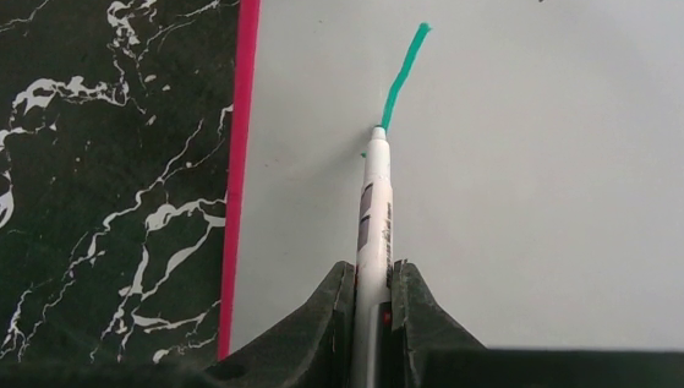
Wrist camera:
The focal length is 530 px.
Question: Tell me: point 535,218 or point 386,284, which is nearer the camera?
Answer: point 386,284

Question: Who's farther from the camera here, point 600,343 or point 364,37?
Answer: point 600,343

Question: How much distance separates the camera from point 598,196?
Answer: 21.2 centimeters

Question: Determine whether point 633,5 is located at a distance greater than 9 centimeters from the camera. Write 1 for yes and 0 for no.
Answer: 1

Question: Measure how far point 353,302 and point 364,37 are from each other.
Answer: 9.2 centimeters

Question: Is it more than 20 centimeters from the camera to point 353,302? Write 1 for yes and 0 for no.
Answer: 0

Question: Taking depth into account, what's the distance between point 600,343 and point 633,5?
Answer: 19.5 centimeters

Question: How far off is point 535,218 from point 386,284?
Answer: 11.6 centimeters

